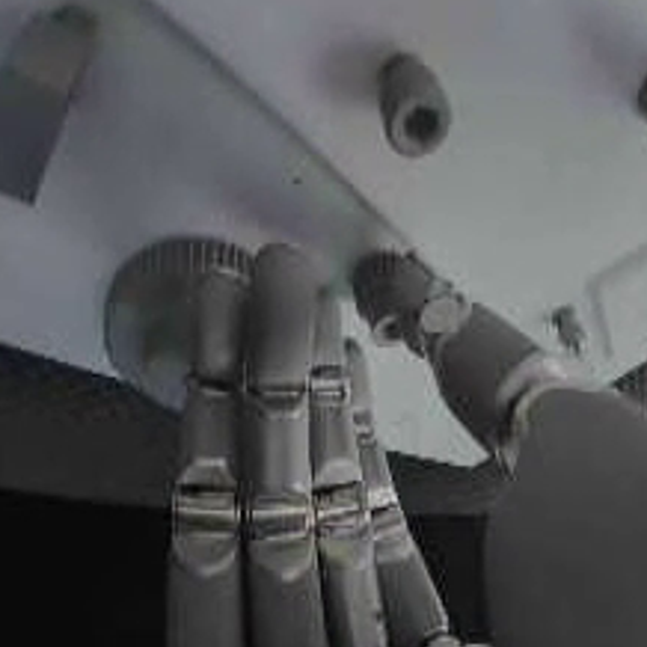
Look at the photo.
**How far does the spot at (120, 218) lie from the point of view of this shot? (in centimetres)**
10.6 cm.

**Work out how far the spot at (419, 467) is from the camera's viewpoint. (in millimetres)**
329 mm.

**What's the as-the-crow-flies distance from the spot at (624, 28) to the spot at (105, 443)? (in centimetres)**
23.8 cm.

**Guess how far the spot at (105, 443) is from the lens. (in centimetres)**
19.1 cm.

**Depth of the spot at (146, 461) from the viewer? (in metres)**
0.213 m.

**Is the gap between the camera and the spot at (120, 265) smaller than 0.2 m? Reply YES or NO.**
YES.

